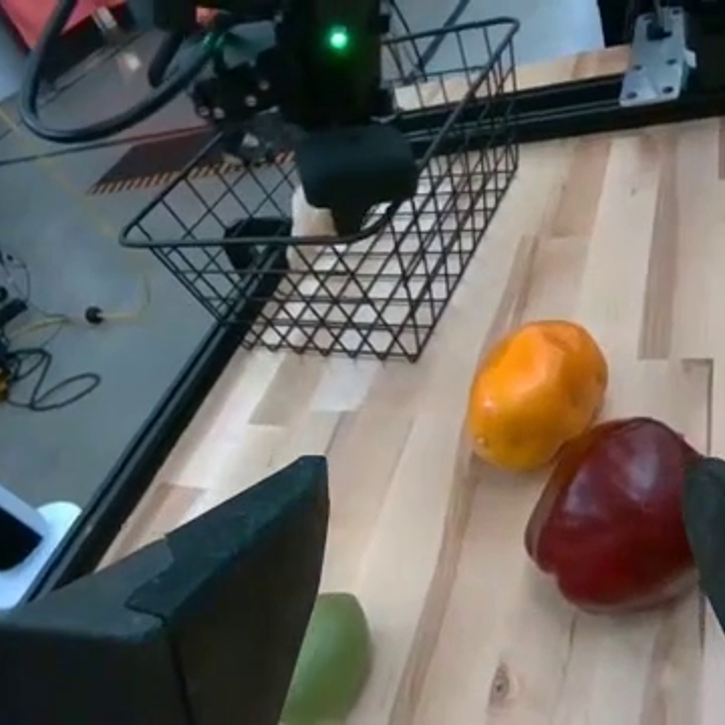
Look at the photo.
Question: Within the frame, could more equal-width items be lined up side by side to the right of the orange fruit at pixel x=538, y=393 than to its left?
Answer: no

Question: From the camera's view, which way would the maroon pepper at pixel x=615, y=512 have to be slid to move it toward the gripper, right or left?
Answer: left

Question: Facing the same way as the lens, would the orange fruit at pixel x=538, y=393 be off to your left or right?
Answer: right

